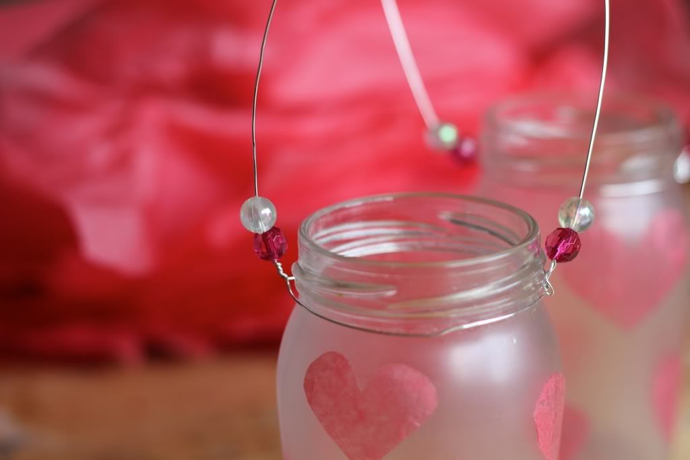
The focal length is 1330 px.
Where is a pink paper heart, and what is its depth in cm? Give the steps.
Position in the image: (668, 393)
Edges: (666, 438), (670, 355)
Apparent size = sqrt((670 - 666)**2 + (438 - 355)**2) = 83 px
True size ~ 2.9 cm
Depth = focal length * true size / apparent size = 1330 * 2.9 / 83 = 46.5 cm
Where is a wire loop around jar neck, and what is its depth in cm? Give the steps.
Position in the image: (418, 264)
Edges: (279, 266), (542, 260)
Apparent size = sqrt((542 - 279)**2 + (266 - 260)**2) = 263 px
True size ~ 7.0 cm
Depth = focal length * true size / apparent size = 1330 * 7.0 / 263 = 35.4 cm
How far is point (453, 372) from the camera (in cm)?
34.0
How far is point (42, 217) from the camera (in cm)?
61.7
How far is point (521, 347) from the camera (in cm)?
34.9
